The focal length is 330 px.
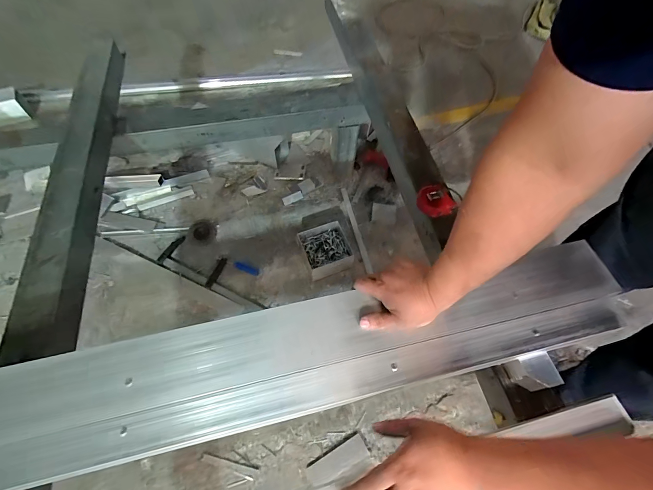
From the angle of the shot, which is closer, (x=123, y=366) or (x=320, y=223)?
(x=123, y=366)

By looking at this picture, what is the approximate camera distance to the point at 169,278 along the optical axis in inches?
42.99

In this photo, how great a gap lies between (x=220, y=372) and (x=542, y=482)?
0.373m

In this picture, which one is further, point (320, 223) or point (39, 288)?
point (320, 223)

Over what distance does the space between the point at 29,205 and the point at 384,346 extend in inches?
58.74

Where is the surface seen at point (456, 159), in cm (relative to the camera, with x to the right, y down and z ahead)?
(62.7, -41.0, 158.5)

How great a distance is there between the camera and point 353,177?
4.564 feet

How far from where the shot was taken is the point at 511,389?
0.539m

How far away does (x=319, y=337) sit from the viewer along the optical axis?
474 millimetres

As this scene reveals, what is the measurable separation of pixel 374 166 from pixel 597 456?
1.289 metres

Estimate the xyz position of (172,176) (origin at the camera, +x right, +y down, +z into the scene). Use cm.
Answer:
(-59.8, -26.4, 127.4)

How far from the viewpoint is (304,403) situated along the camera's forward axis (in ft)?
1.401

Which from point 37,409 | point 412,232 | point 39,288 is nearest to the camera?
point 37,409

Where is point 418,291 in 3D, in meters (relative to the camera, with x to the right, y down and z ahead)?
(0.129, 0.065, 0.459)

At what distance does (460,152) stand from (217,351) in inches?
59.11

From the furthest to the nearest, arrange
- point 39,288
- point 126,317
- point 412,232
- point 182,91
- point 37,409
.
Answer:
point 182,91 → point 412,232 → point 126,317 → point 39,288 → point 37,409

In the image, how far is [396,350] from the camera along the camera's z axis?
1.535 feet

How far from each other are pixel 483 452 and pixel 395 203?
106.2 cm

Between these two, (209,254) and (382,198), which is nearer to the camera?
(209,254)

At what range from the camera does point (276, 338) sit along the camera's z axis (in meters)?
0.466

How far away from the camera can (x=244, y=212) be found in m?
1.267

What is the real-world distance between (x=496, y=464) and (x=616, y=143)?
1.002 ft

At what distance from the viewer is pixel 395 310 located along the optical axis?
46.5 centimetres
